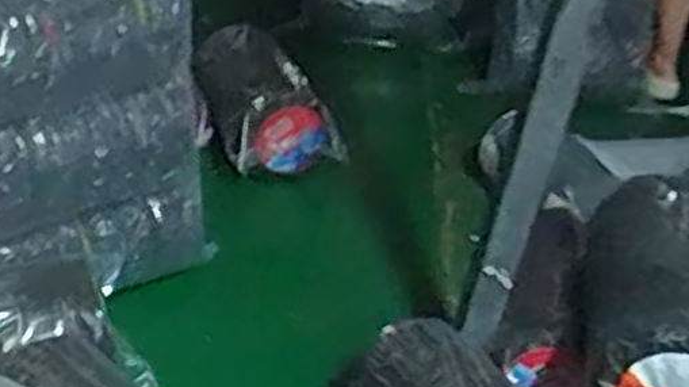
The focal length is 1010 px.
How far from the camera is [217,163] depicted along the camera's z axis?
6.725 feet

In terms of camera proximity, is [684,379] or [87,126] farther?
[87,126]

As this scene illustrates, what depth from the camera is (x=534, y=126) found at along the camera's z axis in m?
1.37

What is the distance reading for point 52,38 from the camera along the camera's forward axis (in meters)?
1.46

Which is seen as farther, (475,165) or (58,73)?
(475,165)

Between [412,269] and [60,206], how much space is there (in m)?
0.67

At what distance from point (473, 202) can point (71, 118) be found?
90.0 centimetres

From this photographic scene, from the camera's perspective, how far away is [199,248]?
6.007 ft

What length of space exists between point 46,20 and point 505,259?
2.460 feet

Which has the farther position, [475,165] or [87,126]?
[475,165]

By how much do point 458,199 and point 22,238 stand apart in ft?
3.14

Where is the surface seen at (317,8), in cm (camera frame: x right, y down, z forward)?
(-8.4, -52.6, 293.9)

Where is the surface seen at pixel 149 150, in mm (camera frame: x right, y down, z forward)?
(-323, -71, 1650)

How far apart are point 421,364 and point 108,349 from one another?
44.7cm

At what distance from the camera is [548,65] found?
1.29 m

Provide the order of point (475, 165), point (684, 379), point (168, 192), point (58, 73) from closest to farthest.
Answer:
point (684, 379), point (58, 73), point (168, 192), point (475, 165)

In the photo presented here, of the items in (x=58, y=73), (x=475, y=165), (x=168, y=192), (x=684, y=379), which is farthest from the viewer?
(x=475, y=165)

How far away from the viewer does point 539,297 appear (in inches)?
62.05

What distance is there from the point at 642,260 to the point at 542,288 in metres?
0.16

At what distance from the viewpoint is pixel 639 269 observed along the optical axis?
4.885 ft

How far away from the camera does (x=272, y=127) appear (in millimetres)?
2041

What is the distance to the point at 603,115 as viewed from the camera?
82.54 inches

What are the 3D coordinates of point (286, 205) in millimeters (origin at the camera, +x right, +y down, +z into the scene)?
(-115, 23, 1958)
